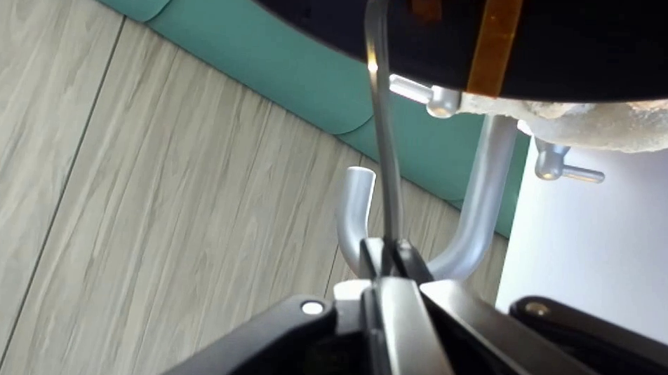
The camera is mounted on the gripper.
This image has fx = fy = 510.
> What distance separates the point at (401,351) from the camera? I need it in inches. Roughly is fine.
About 4 in from the camera.
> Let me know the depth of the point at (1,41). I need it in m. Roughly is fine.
1.11 m or so.
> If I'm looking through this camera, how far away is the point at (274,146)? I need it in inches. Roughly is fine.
Its depth is about 65 in.
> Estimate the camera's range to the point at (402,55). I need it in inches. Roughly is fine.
Roughly 7 in from the viewpoint.
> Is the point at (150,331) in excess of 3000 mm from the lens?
nope
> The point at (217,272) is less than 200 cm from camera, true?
yep
